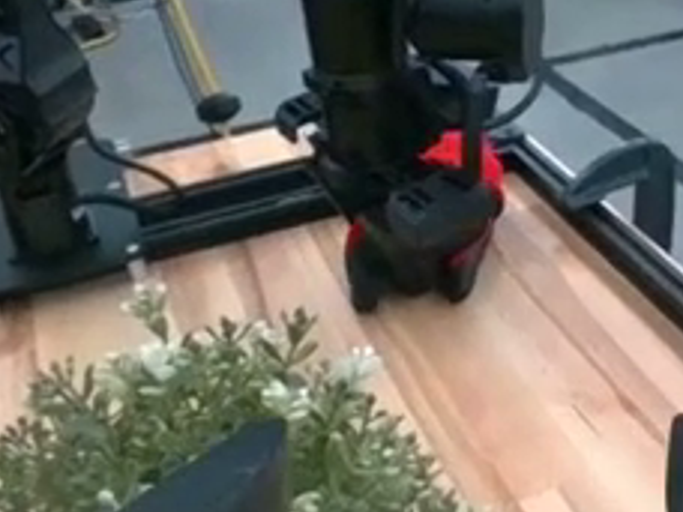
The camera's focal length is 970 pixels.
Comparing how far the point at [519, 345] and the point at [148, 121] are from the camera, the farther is the point at [148, 121].
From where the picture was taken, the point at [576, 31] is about three hundred forty-two centimetres away.
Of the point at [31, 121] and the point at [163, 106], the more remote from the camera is the point at [163, 106].
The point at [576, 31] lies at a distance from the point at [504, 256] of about two hundred ninety-four centimetres.
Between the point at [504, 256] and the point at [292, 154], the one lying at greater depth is the point at [292, 154].
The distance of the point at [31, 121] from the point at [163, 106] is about two hundred fifty-seven centimetres.
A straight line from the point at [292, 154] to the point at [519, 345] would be thirty-three centimetres long.
